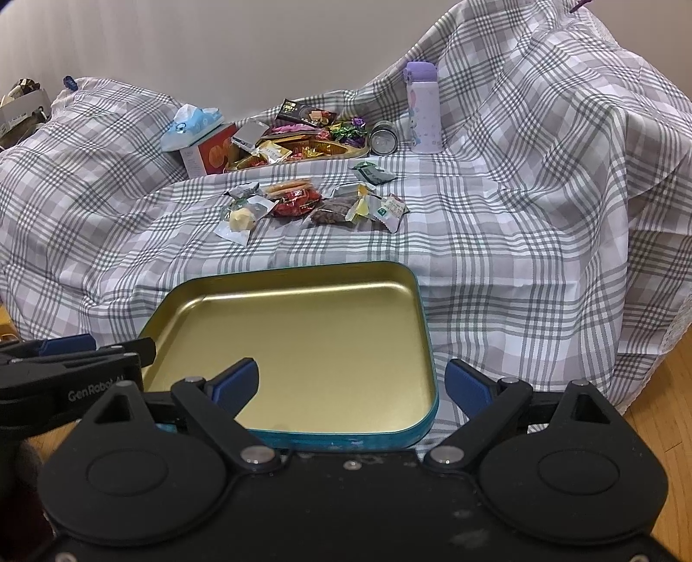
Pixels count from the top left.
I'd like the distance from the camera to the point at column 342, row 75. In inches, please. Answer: About 25.3 in from the camera.
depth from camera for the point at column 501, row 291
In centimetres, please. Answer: It's 34.5 cm away.
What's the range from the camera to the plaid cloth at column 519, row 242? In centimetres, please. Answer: The depth is 36.0 cm.
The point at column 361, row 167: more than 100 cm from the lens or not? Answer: no
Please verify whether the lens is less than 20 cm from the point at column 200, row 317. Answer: no
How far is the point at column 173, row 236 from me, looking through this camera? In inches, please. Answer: 19.0 in or so.
